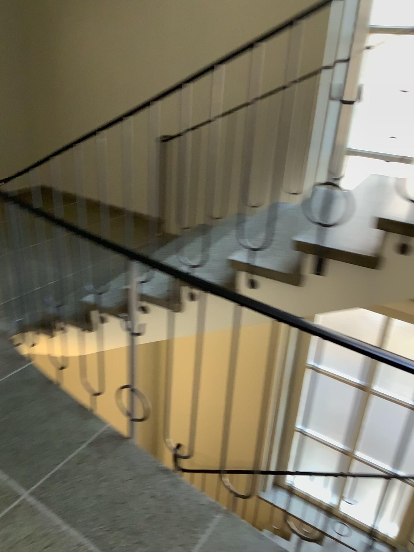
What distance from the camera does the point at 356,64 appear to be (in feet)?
10.8

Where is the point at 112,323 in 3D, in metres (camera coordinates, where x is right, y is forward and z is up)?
(-0.55, 2.68, -0.31)

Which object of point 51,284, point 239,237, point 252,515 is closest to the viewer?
point 252,515

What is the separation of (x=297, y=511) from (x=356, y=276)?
93 cm

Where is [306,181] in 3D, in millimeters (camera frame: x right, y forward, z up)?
(812, 3723, 721)

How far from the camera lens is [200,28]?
388cm

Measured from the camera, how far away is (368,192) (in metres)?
2.63

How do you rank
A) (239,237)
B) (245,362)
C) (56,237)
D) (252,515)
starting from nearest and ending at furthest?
1. (252,515)
2. (239,237)
3. (56,237)
4. (245,362)

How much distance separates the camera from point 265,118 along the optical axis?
12.5 ft

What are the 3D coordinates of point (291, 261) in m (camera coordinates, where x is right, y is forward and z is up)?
(0.39, 2.11, 0.04)

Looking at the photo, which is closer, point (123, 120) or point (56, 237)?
point (56, 237)

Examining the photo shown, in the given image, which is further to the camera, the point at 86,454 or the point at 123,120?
the point at 123,120

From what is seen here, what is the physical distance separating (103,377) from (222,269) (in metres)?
0.85

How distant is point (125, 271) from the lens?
302 centimetres

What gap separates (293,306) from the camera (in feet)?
6.92

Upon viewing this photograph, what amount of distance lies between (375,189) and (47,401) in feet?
6.96

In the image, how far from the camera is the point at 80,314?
2.64 m

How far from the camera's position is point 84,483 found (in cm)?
184

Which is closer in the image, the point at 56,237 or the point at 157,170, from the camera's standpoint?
the point at 56,237

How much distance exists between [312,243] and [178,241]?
161 centimetres

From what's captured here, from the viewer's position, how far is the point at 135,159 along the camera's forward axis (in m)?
4.69

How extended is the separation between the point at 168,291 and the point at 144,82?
270 centimetres

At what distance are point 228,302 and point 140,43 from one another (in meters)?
3.08
